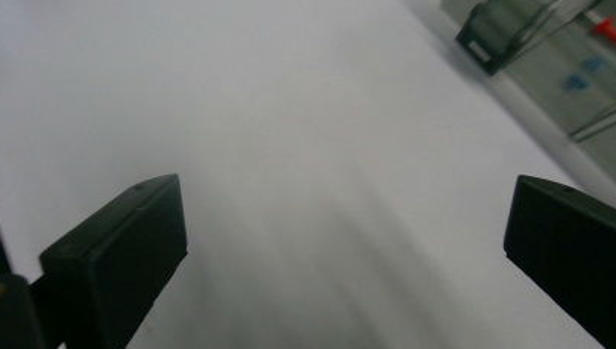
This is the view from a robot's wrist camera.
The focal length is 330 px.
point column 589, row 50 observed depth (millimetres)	119
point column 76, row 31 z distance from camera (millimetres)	184
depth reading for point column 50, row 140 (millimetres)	167
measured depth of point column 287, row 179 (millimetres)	156
